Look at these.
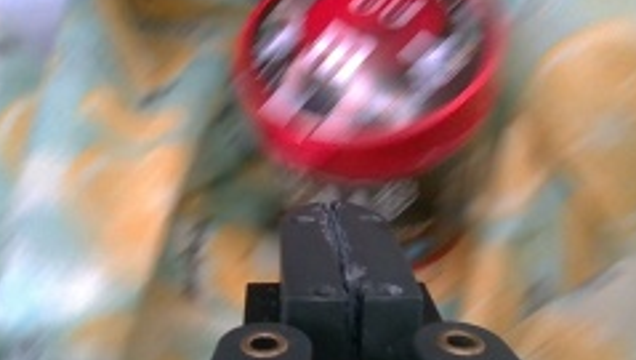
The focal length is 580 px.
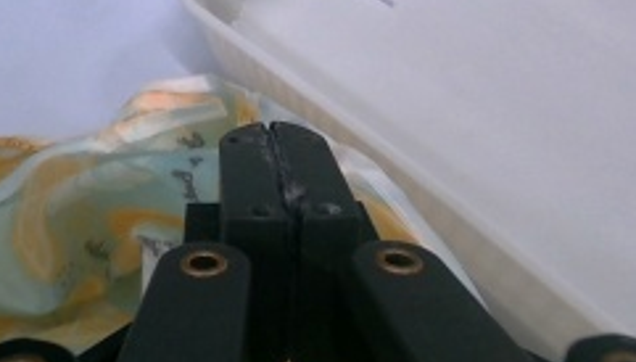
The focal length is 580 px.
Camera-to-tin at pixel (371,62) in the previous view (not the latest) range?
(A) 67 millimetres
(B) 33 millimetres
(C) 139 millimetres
(C) 139 millimetres
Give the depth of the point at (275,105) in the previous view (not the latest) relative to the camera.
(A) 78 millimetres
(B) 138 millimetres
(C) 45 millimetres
(B) 138 millimetres
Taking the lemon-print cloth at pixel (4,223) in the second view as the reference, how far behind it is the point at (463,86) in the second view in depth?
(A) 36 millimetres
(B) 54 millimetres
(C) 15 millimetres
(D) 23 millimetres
(B) 54 millimetres
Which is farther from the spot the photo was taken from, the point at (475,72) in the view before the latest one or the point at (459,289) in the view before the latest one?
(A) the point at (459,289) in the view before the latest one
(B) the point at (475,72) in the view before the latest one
(A) the point at (459,289) in the view before the latest one
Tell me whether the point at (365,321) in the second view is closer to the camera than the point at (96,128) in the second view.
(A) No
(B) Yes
(B) Yes
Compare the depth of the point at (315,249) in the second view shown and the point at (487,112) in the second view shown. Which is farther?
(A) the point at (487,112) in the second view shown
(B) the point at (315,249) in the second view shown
(A) the point at (487,112) in the second view shown
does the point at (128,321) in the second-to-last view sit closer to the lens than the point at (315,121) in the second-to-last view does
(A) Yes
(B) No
(B) No
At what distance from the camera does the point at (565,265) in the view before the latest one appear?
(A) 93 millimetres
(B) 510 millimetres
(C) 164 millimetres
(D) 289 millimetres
(C) 164 millimetres
